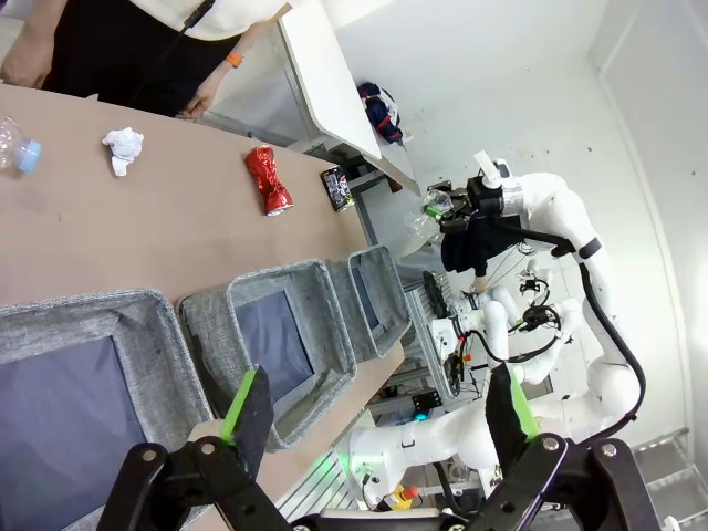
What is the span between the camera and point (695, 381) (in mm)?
2654

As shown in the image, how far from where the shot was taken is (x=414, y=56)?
2.356 metres

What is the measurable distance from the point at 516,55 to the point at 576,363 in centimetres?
269.3

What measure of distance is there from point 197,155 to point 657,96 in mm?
2837

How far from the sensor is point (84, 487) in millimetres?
275

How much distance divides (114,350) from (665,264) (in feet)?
12.555

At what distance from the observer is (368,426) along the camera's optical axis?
1078 mm

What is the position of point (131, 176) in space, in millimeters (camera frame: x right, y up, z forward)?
(-293, 123, 457)

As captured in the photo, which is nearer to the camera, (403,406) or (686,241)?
(403,406)

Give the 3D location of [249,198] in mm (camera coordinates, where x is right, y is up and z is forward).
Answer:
(-191, 129, 693)

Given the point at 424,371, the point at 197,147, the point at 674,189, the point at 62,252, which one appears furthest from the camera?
the point at 674,189

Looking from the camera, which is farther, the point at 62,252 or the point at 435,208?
the point at 435,208

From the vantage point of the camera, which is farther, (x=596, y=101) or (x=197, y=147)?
(x=596, y=101)

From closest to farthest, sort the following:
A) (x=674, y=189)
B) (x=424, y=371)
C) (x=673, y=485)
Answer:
(x=424, y=371) → (x=674, y=189) → (x=673, y=485)

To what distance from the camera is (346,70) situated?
64.71 inches

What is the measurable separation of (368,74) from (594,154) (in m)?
2.031

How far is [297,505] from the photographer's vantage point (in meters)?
0.734

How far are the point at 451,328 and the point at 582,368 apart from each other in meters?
2.088

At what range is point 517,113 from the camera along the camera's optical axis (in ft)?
10.218

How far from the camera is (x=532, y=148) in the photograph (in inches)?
122.88

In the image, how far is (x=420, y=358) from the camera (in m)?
2.058

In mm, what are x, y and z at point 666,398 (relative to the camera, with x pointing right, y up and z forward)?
(3019, -1245, 2941)

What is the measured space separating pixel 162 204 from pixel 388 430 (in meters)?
0.769
